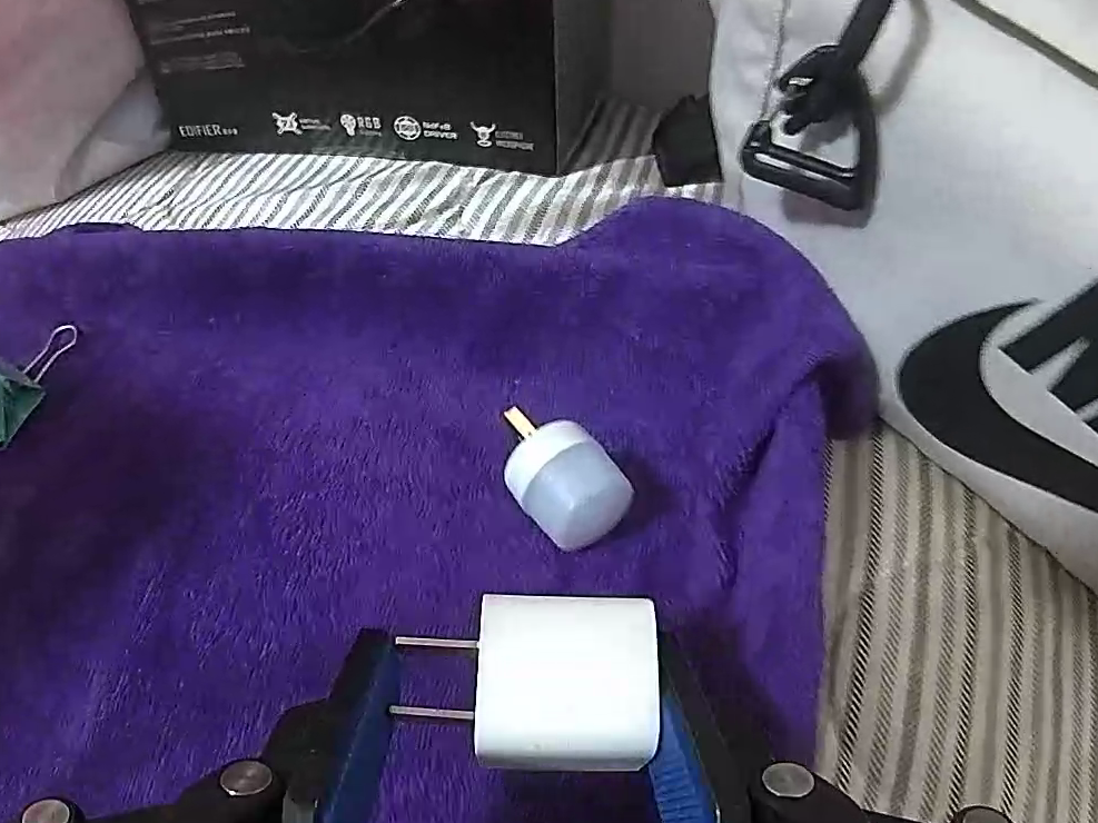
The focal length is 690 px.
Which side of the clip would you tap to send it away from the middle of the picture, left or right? Right
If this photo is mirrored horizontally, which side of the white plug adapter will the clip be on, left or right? Right
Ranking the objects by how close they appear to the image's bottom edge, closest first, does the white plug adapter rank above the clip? Yes
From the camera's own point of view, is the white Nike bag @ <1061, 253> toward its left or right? Right
